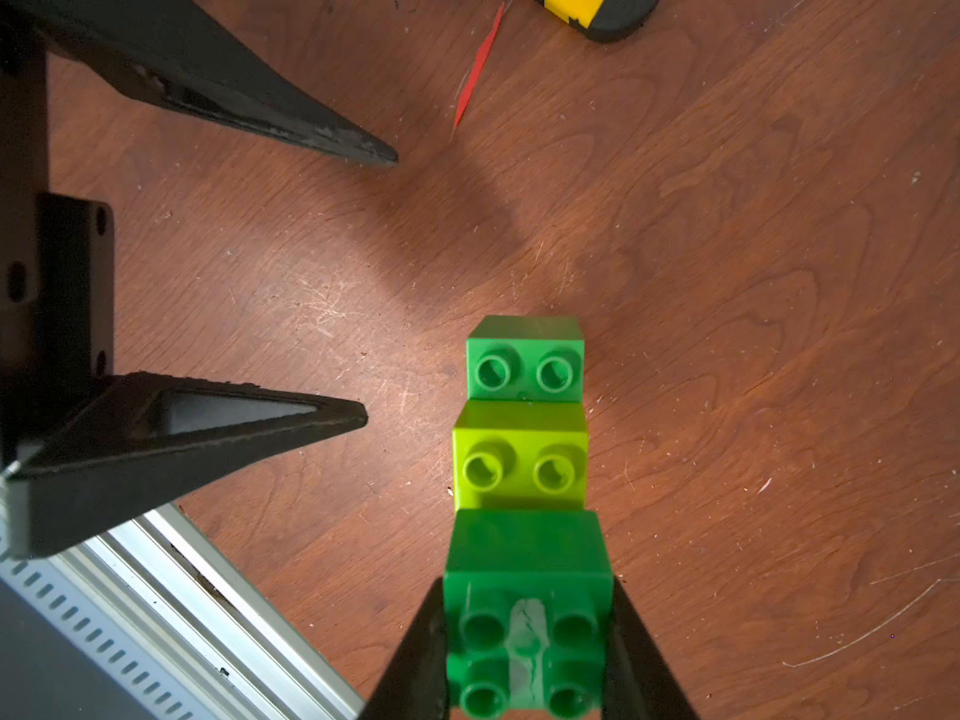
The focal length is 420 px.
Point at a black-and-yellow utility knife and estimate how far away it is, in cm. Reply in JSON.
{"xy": [595, 24], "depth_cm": 19.3}
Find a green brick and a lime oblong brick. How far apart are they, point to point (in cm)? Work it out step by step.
Green brick: pixel (529, 576), depth ≈ 8.0 cm
Lime oblong brick: pixel (521, 444), depth ≈ 9.5 cm
Gap across the image ≈ 2.1 cm
Depth gap = 9.5 - 8.0 = 1.5 cm
Distance = √(gap across the image² + depth gap²) = √(2.1² + 1.5²) = 2.6 cm
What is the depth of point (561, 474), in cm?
9.6
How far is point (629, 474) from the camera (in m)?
0.268
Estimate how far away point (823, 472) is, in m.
0.266
